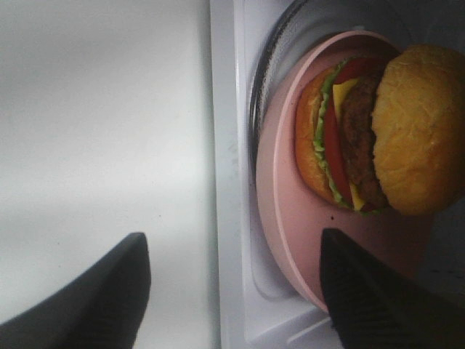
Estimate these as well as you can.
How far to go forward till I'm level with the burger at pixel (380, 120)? The forward distance from the fingertips along the approach axis to the burger at pixel (380, 120) is 3.7 in.
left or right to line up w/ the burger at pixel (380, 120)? The lateral correction needed for the burger at pixel (380, 120) is to the right.
